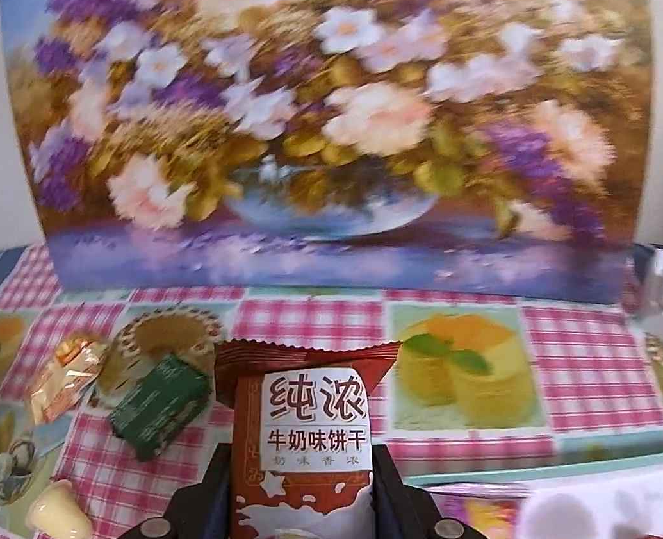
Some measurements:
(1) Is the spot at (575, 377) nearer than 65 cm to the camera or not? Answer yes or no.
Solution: yes
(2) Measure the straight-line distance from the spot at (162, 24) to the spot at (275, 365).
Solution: 29.6 cm
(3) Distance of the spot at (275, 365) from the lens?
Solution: 11.1 cm
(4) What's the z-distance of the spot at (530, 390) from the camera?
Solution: 25.9 cm
